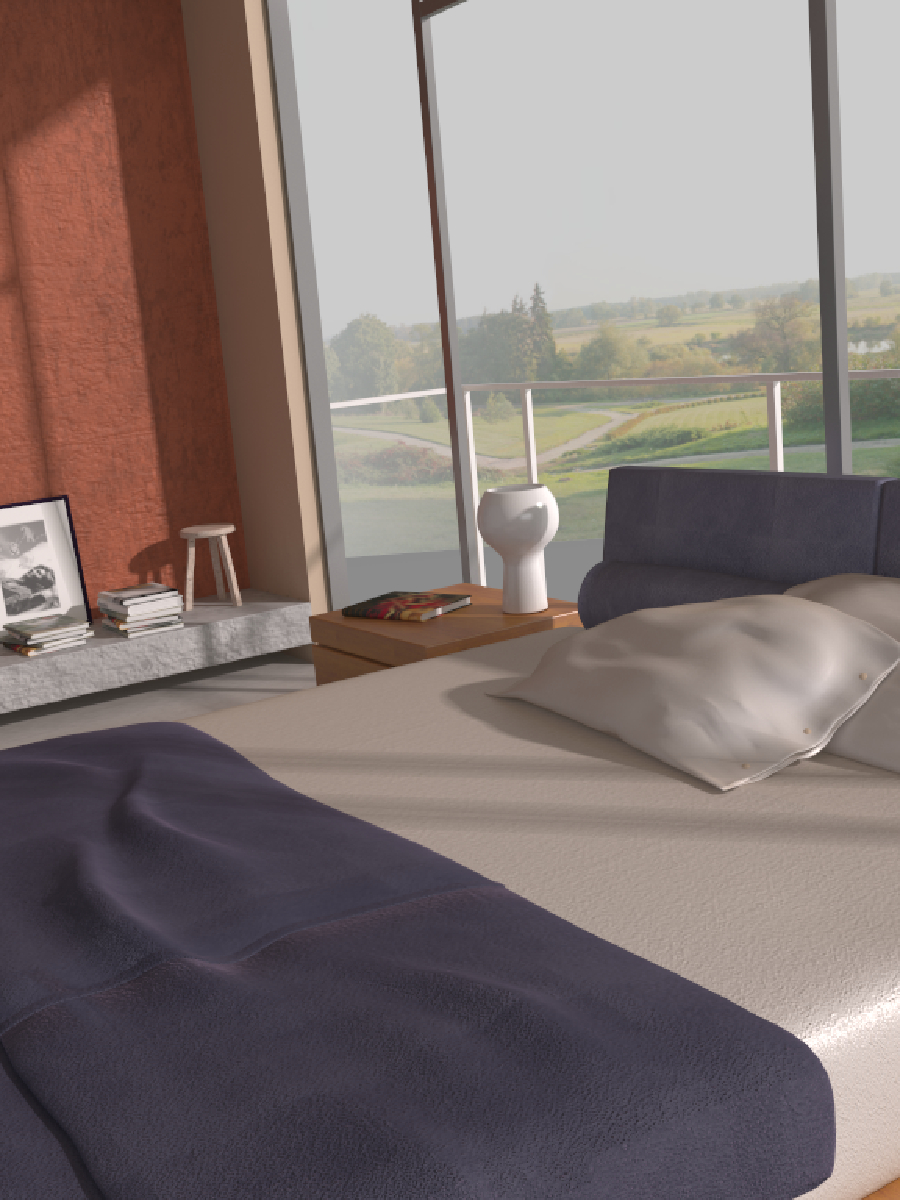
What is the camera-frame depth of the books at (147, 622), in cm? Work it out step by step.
Edges: (105, 625), (182, 618)
Physical span across the line of sight ≈ 31.7 cm
Span in pixels = √((182 − 105)² + (625 − 618)²) = 77 px
Focal length ≈ 1390 px
Distance = focal length × physical span ÷ span in pixels = 1390 × 31.7 ÷ 77 = 572.2 cm
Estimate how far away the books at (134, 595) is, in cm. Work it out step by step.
Edges: (98, 595), (181, 597)
Physical span across the line of sight ≈ 33.9 cm
Span in pixels = √((181 − 98)² + (597 − 595)²) = 83 px
Distance = focal length × physical span ÷ span in pixels = 1390 × 33.9 ÷ 83 = 567.7 cm
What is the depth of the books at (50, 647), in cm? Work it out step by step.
Edges: (4, 644), (87, 639)
Physical span across the line of sight ≈ 33.2 cm
Span in pixels = √((87 − 4)² + (644 − 639)²) = 83 px
Distance = focal length × physical span ÷ span in pixels = 1390 × 33.2 ÷ 83 = 556.0 cm
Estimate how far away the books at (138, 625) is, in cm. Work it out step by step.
Edges: (103, 625), (182, 619)
Physical span across the line of sight ≈ 32.8 cm
Span in pixels = √((182 − 103)² + (625 − 619)²) = 79 px
Distance = focal length × physical span ÷ span in pixels = 1390 × 32.8 ÷ 79 = 577.1 cm
